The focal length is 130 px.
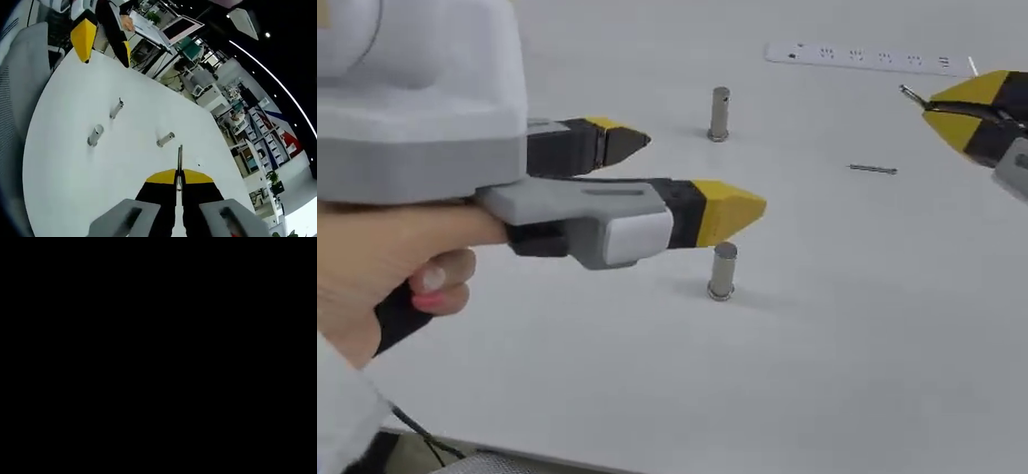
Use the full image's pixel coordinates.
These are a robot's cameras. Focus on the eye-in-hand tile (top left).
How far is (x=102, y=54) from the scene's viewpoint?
18.94 inches

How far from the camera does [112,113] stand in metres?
0.334

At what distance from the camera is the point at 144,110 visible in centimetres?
46.7

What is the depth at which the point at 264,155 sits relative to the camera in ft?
10.581

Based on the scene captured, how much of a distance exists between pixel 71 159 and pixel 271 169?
5148 mm

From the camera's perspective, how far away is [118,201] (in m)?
0.214

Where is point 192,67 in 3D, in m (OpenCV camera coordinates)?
(1.101, -1.735, 3.883)

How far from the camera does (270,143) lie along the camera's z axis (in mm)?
3163

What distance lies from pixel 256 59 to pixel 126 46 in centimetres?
483.1

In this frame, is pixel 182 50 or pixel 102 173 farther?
pixel 182 50

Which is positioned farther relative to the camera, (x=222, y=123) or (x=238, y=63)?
(x=238, y=63)

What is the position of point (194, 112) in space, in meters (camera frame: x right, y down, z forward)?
(0.248, -0.042, 0.830)

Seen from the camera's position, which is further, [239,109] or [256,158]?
[239,109]

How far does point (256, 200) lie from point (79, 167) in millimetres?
4503

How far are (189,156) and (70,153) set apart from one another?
42.2 centimetres

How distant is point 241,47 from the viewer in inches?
137.09

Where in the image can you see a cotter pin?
[180,159]

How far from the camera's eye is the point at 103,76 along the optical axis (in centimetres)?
41.2
